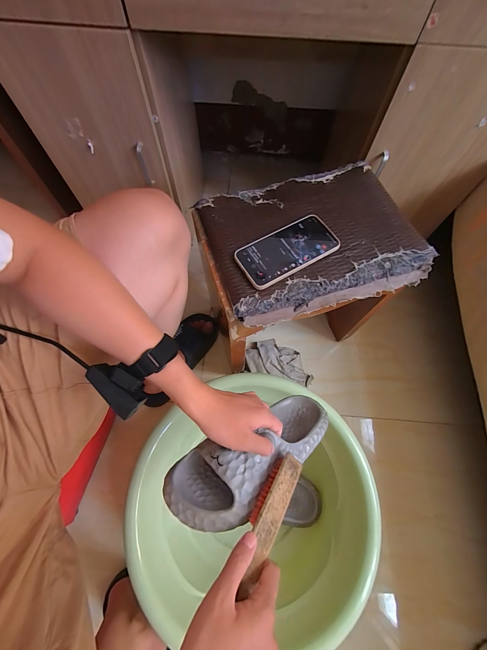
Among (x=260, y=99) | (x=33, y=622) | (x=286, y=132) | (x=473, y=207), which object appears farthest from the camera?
(x=286, y=132)

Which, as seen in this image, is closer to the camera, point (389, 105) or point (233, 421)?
point (233, 421)

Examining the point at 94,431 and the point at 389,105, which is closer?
the point at 94,431

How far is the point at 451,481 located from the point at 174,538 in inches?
26.89

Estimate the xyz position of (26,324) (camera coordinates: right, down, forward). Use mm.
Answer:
(-266, -1, 319)

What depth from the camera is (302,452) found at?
15.65 inches

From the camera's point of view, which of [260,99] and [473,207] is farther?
[260,99]

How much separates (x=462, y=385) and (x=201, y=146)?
1.397 meters

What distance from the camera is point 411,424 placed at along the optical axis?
2.398ft

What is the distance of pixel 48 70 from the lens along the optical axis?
1.665 ft

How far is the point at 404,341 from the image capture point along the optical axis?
0.827 meters

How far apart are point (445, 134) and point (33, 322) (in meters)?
0.828

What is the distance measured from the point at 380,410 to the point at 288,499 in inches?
20.84

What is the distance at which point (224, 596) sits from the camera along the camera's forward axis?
240 millimetres

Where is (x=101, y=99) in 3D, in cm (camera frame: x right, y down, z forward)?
(-30.1, -47.8, 55.3)

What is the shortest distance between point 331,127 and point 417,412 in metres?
1.126

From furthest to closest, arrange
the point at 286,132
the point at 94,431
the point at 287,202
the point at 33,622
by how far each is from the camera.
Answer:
the point at 286,132
the point at 287,202
the point at 94,431
the point at 33,622

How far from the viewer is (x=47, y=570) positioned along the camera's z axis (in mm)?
317

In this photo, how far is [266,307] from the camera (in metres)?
0.404

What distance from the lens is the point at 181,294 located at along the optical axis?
0.425 m

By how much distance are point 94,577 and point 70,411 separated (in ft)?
1.635

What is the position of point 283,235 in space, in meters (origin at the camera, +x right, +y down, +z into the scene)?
(0.067, -0.151, 0.438)

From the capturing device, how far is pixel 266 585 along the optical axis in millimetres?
265
